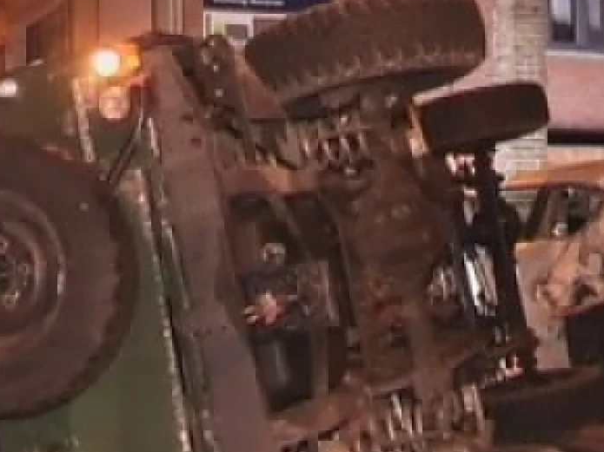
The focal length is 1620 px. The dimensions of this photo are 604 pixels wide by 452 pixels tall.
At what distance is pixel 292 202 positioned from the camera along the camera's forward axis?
18.9ft

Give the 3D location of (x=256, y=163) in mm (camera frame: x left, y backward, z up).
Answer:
(159, -5687, 219)

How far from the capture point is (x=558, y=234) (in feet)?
38.4

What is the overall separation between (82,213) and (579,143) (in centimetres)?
1537

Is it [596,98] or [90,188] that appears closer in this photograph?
[90,188]

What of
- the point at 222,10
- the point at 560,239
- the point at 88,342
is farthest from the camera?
the point at 222,10

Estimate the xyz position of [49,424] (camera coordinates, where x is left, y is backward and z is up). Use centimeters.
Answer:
(87, -550, -68)

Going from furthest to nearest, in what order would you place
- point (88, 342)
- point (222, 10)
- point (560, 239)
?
point (222, 10) → point (560, 239) → point (88, 342)

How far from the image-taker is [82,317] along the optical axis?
525 cm

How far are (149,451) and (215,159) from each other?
1014 mm

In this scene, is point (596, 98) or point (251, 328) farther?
point (596, 98)

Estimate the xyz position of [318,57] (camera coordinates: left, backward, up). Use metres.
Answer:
(-0.06, -5.80, 0.60)

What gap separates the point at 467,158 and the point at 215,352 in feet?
9.71

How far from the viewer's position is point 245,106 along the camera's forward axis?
569 centimetres

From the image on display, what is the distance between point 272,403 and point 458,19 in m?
1.60

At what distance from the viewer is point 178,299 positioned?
542 cm

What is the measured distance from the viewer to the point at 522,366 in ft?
25.5

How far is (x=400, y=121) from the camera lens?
639cm

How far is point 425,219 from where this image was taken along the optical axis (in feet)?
20.1

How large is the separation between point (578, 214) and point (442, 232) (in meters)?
5.65

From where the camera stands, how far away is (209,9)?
18.4 meters

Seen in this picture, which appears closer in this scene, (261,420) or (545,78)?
(261,420)

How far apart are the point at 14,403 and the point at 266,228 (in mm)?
1061
